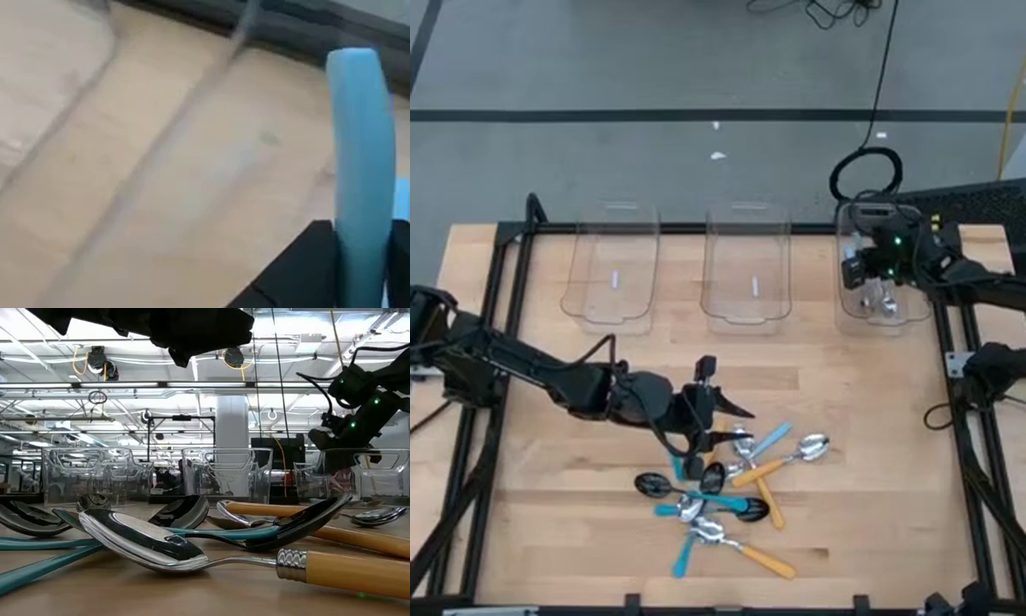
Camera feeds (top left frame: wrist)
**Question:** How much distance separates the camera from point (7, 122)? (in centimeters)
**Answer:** 25.1 centimeters

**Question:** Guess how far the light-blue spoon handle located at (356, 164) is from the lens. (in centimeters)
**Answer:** 8.8 centimeters

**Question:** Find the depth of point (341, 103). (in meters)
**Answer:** 0.090 meters

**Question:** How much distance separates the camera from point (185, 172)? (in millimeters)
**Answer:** 213 millimeters

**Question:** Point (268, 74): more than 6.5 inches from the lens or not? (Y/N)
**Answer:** Y

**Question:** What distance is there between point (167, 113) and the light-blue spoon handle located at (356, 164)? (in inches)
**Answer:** 5.8 inches

